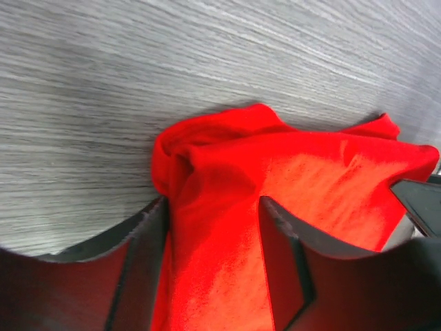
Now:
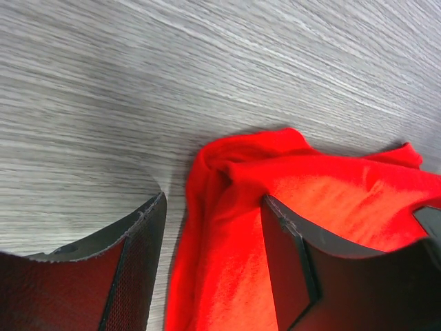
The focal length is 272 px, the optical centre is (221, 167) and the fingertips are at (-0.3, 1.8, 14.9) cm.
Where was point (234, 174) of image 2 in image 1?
[198, 159]
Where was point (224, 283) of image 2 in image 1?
[197, 277]
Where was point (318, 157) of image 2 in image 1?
[292, 134]
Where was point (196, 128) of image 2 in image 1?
[152, 110]
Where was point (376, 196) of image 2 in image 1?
[355, 171]
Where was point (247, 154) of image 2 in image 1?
[212, 136]
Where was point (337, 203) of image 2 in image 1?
[315, 182]
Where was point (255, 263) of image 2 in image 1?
[231, 251]
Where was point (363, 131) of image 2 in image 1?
[339, 103]
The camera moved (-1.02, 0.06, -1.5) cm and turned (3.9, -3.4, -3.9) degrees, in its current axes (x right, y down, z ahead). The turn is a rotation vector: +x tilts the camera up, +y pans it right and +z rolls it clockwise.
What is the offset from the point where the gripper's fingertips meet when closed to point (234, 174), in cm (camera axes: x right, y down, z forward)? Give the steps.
Match in image 1: (198, 159)
Lens distortion: small
Corrected for the turn = (198, 159) rotated by (-3.9, 3.4, 3.9) degrees = (214, 177)
Shift in x = 214 - 234 = -20 px
Pixels from centre = 214 - 221 = -7 px
Depth = (focal length * move right - pixels from centre * move ahead) / shift = (272 * (-1.02) - (-7) * (-1.5)) / (-20) = (-277.44 - 10.5) / (-20) = -287.94 / (-20) = 14.4 cm
Right of the camera = (x - centre x) * depth / focal length = (234 - 221) * 14.4 / 272 = 0.7 cm
Down from the camera = (y - centre y) * depth / focal length = (174 - 167) * 14.4 / 272 = 0.4 cm
Offset = (right, down, depth) - fingertips = (0.7, 0.4, 14.4) - (-0.3, 1.8, 14.9) = (1.0, -1.4, -0.5) cm
If I closed now, would that point be between the fingertips? maybe
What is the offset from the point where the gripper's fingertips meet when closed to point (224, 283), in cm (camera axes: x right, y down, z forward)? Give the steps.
Match in image 1: (197, 277)
Lens distortion: small
Corrected for the turn = (197, 277) rotated by (-3.9, 3.4, 3.9) degrees = (204, 297)
Shift in x = 204 - 224 = -20 px
Pixels from centre = 204 - 221 = -17 px
Depth = (focal length * move right - pixels from centre * move ahead) / shift = (272 * (-1.02) - (-17) * (-1.5)) / (-20) = (-277.44 - 25.5) / (-20) = -302.94 / (-20) = 15.1 cm
Right of the camera = (x - centre x) * depth / focal length = (224 - 221) * 15.1 / 272 = 0.2 cm
Down from the camera = (y - centre y) * depth / focal length = (283 - 167) * 15.1 / 272 = 6.4 cm
Offset = (right, down, depth) - fingertips = (0.2, 6.4, 15.1) - (-0.3, 1.8, 14.9) = (0.5, 4.6, 0.2) cm
If I closed now, would that point be between the fingertips? no
